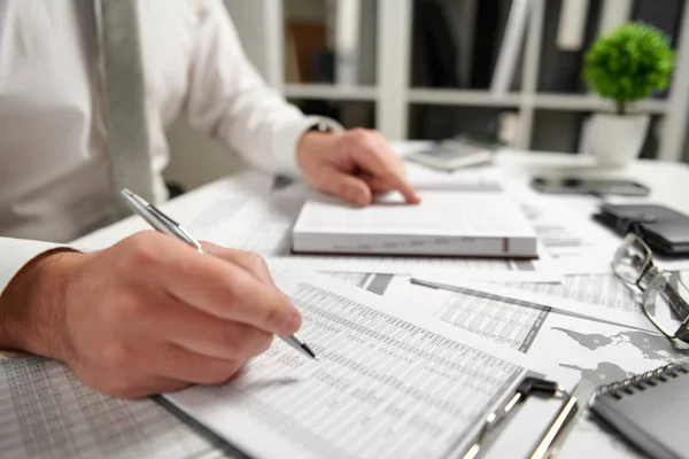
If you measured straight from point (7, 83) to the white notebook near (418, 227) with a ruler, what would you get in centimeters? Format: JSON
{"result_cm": 34.6}
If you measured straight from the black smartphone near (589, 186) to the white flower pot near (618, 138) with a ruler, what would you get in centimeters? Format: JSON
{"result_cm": 11.7}
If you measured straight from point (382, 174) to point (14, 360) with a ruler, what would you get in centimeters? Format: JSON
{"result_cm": 34.2}
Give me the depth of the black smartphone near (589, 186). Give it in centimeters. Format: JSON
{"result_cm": 69.6}
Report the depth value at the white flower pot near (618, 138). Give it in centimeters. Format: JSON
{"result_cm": 77.6}
